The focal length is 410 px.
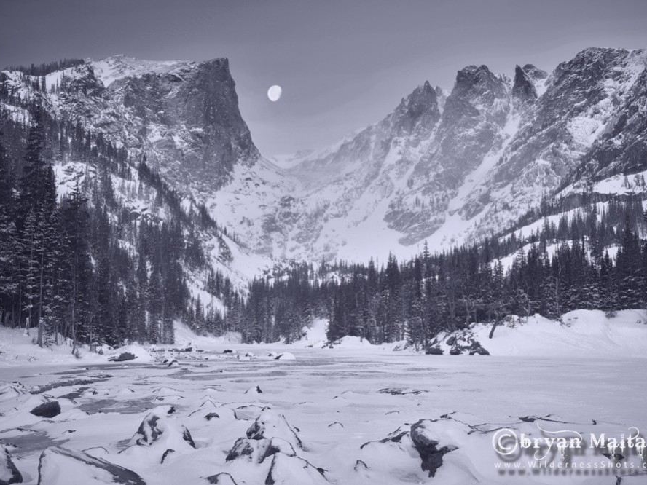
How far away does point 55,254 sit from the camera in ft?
144

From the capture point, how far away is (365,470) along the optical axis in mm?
7601

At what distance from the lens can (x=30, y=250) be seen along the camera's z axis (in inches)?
1681

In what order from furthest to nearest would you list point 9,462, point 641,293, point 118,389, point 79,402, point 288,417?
1. point 641,293
2. point 118,389
3. point 79,402
4. point 288,417
5. point 9,462

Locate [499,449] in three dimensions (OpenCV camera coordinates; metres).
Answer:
(3.30, 3.89, 7.76)

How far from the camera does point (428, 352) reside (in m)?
65.4

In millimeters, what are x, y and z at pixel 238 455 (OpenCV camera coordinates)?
(-1688, 4237, 8203)

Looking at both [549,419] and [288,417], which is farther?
[288,417]

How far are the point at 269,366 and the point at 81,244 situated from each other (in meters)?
29.7

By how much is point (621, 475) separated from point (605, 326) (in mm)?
63326

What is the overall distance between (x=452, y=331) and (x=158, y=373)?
190ft

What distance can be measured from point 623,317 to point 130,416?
71.6m

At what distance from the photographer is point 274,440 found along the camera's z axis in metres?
8.34

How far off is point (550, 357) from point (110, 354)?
176 ft

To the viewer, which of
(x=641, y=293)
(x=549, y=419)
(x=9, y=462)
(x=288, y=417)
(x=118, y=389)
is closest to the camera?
(x=9, y=462)

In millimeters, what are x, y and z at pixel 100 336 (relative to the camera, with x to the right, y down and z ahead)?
(-34880, 14625, 64343)

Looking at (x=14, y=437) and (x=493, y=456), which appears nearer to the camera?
(x=493, y=456)

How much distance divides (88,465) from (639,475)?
8581 mm

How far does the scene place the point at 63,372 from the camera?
29.8m

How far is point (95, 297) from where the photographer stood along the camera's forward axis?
60350 mm

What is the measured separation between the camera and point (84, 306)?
55.2m

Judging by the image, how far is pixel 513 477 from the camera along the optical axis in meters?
6.98
